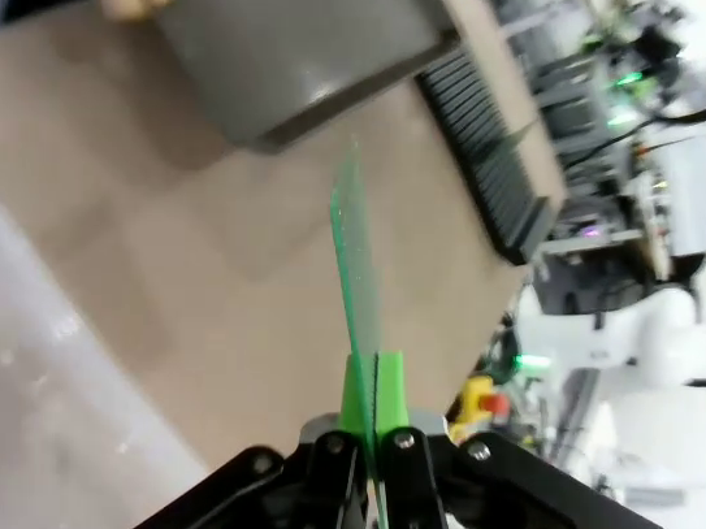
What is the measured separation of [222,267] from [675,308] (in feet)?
2.801

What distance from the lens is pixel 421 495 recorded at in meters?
0.088

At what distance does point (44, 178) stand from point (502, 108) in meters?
0.732

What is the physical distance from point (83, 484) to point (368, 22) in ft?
1.607

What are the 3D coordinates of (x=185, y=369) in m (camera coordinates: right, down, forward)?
(-0.133, 0.085, 0.354)

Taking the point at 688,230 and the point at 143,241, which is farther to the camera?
the point at 688,230

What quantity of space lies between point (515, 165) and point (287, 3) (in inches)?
20.40

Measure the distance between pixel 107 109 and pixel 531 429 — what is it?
3.440 ft

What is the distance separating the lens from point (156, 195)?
0.352 m

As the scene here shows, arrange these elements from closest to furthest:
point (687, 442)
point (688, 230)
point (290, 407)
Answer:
point (290, 407)
point (688, 230)
point (687, 442)

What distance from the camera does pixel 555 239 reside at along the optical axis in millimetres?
2933

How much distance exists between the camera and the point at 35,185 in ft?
0.925

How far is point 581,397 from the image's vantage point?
3352 millimetres

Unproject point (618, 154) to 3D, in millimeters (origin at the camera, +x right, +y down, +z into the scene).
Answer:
(1416, -575, 2190)

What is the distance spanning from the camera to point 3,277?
25.8 cm

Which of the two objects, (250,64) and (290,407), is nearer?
(250,64)

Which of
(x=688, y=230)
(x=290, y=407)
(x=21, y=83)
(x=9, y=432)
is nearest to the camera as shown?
(x=9, y=432)

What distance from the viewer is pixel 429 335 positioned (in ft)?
1.899

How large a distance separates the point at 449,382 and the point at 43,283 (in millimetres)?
513

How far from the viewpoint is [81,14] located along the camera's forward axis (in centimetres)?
30.7

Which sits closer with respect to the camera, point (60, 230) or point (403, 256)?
point (60, 230)

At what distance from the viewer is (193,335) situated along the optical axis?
1.192 ft

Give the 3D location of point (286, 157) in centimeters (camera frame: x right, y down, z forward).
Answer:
(-6.4, -10.4, 45.0)
